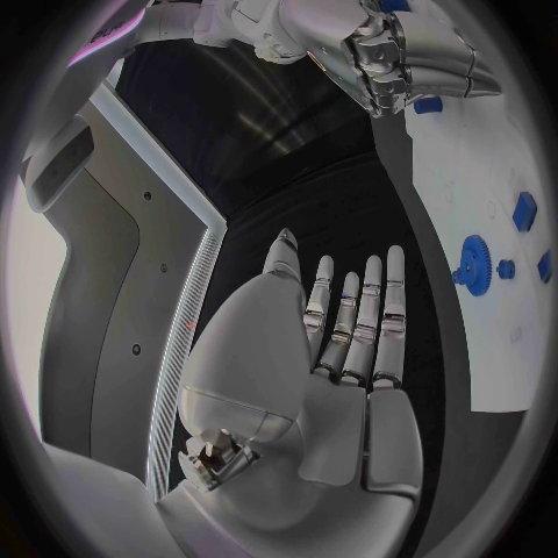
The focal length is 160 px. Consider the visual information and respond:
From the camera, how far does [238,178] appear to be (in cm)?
143.5

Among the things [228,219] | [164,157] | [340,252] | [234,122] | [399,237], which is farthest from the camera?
[228,219]

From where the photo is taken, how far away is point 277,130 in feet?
3.15

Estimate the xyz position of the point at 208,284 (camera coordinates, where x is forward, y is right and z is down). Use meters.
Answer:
(1.680, -0.797, 0.037)

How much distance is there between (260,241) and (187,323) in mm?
1083

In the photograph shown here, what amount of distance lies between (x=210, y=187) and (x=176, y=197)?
1.390 ft

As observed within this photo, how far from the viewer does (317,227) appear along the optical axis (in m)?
0.87

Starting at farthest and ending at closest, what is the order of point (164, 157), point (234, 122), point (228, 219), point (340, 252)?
point (228, 219), point (164, 157), point (234, 122), point (340, 252)

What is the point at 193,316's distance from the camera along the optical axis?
1.55m

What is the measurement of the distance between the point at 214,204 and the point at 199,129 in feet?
2.80

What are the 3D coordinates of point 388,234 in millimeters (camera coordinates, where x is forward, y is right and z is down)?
(571, 465, -157)

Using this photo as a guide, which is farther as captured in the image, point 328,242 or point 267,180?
point 267,180

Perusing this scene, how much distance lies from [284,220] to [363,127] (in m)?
0.75

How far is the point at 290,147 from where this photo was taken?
1.03 meters

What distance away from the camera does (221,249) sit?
178.7 cm

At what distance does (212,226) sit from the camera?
6.209 ft

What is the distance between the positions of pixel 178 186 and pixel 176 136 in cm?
46.9

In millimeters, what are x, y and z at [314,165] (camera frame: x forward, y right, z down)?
(1082, 267, -705)

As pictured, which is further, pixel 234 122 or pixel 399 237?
pixel 234 122

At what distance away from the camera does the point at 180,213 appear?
5.131 feet

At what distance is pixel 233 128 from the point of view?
102.5cm

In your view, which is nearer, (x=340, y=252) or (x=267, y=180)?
(x=340, y=252)

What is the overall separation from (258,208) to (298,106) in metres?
0.84
